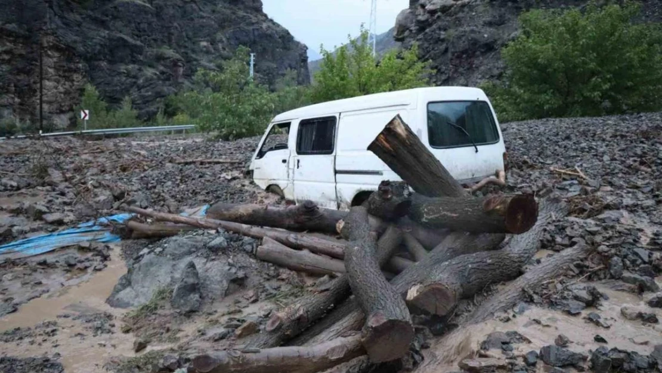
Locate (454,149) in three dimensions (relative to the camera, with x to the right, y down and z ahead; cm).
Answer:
(163, -49, 640)

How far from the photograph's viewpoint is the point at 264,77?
57.9 m

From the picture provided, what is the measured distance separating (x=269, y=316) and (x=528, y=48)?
1537cm

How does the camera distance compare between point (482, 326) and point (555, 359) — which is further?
point (482, 326)

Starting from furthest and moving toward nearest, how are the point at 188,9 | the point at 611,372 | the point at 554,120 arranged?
the point at 188,9
the point at 554,120
the point at 611,372

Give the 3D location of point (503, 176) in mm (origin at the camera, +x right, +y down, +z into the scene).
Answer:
(2436, -144, 6840)

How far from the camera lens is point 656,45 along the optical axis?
16.5 meters

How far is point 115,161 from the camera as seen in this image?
44.3ft

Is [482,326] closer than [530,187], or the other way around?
[482,326]

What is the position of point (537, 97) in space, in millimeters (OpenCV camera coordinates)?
(7243, -3124, 16984)

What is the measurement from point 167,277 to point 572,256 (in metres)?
4.48

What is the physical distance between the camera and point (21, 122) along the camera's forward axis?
33.1m

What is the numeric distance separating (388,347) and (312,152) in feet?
16.0

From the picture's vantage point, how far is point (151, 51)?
160ft

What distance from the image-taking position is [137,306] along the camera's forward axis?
5.43 metres

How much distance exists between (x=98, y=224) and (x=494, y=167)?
6155 millimetres

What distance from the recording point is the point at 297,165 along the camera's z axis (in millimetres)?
8273

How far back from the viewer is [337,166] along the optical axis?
7.34 m

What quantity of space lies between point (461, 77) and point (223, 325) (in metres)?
30.3

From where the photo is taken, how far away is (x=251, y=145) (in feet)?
51.2

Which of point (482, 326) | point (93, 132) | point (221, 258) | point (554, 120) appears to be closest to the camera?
point (482, 326)

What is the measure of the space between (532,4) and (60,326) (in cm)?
3467

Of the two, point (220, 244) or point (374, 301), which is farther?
point (220, 244)
